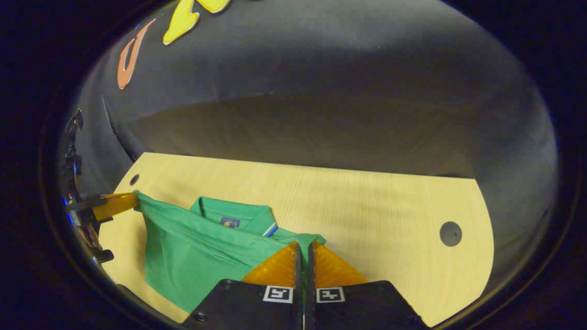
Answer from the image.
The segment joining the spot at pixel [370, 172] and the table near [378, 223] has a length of 4.7 inches.
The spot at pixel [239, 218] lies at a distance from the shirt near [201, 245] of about 3.4 inches.
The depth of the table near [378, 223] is 8.4 inches.
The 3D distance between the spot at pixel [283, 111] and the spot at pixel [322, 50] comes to 4.2 inches.
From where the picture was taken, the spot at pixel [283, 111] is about 8.4 inches away.
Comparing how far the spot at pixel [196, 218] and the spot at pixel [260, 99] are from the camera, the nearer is the spot at pixel [260, 99].
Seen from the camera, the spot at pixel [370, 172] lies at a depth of 11.6 inches.
